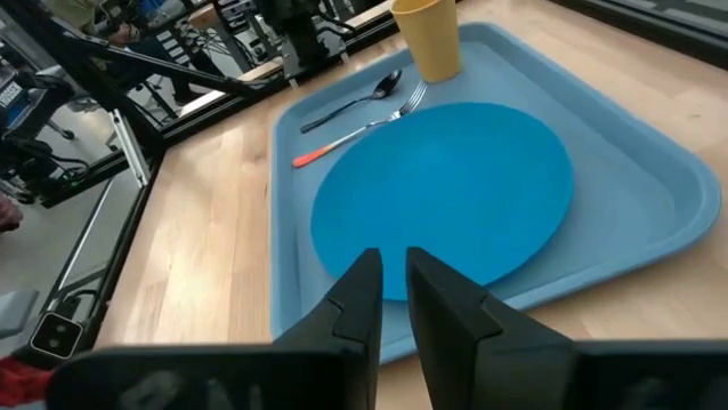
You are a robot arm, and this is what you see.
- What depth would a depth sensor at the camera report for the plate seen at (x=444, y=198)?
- 36 cm.
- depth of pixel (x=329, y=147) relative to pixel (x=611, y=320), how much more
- Depth difference is 26 cm.
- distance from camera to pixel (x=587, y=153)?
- Depth: 33 cm.
